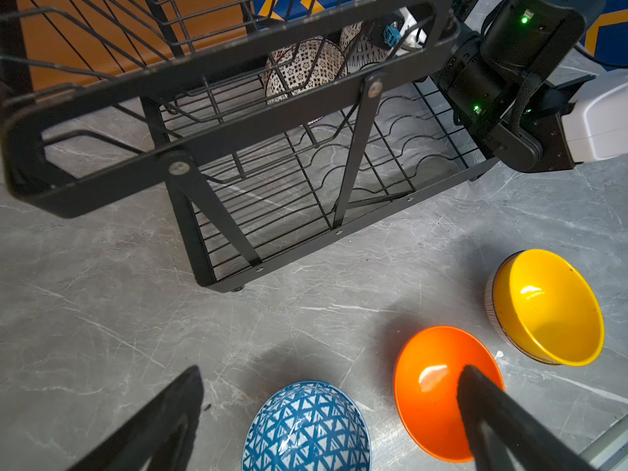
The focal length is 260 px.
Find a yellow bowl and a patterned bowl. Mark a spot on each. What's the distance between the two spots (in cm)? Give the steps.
Yellow bowl: at (541, 303), depth ~ 31.5 cm
Patterned bowl: at (308, 429), depth ~ 28.4 cm
Offset across the image ~ 30.0 cm
Depth offset = 31.5 - 28.4 = 3.1 cm
Straight-line distance = sqrt(offset across the image**2 + depth offset**2) = sqrt(30.0**2 + 3.1**2) = 30.2 cm
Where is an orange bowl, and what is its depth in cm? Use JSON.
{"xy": [437, 354], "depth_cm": 29.5}
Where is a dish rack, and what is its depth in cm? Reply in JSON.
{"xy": [285, 169], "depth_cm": 38.0}
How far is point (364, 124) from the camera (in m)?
0.148
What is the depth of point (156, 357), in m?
0.301
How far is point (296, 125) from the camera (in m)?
0.125
